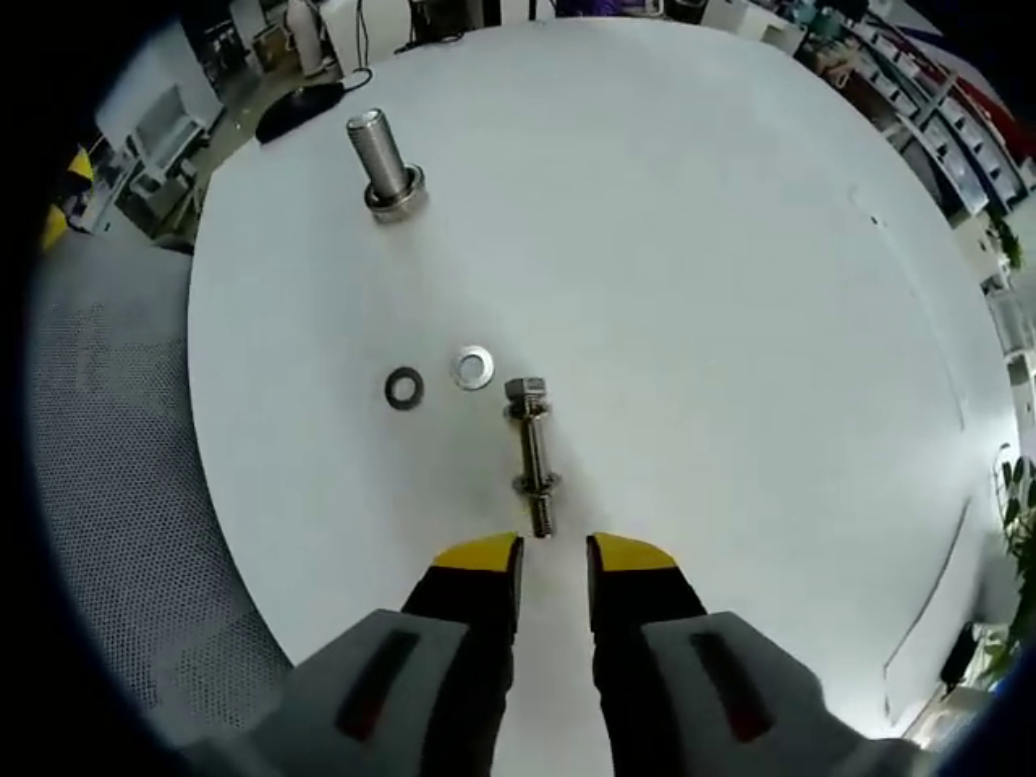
I'd like the distance from the camera to the washer located at (x=473, y=352). I need it in meters. 0.153
Before the grasp: does the washer located at (x=473, y=352) fit within a 0.0089m grip aperture? no
